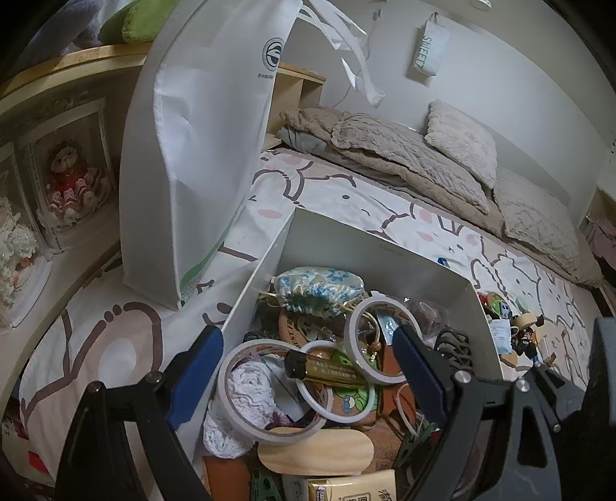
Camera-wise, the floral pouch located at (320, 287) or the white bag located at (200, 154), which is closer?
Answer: white bag
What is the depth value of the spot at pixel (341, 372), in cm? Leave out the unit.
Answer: 18.0
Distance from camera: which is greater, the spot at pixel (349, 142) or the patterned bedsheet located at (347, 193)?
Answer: spot at pixel (349, 142)
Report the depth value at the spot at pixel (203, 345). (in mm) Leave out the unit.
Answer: 89
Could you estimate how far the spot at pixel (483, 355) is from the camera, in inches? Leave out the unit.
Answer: 7.7
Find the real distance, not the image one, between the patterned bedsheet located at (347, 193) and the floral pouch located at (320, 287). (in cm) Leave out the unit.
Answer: 45.0
